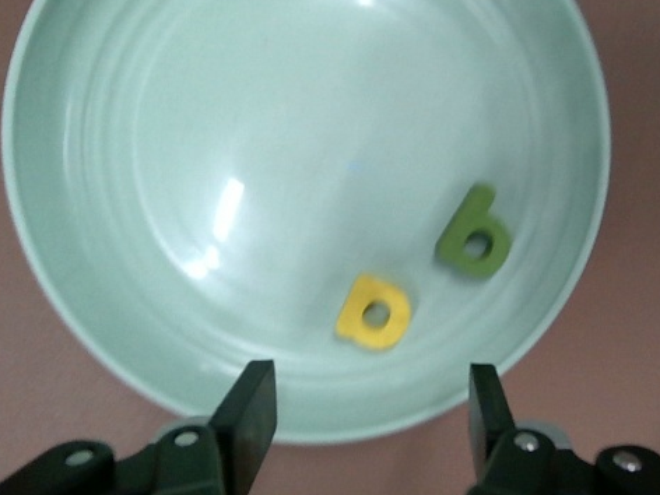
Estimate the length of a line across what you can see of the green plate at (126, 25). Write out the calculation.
Physical size ≈ 19.8 cm
Opposite edges: (2, 150), (610, 150)
Apparent size = 610 − 2 = 608 px
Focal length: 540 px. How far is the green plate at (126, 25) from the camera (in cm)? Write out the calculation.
Depth = focal length × physical size / apparent size = 540 × 19.8 / 608 = 17.6 cm
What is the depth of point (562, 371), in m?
0.216
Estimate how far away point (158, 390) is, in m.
0.181
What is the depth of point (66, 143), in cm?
18.1
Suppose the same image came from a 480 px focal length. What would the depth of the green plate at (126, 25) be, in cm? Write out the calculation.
Depth = focal length × physical size / apparent size = 480 × 19.8 / 608 = 15.6 cm
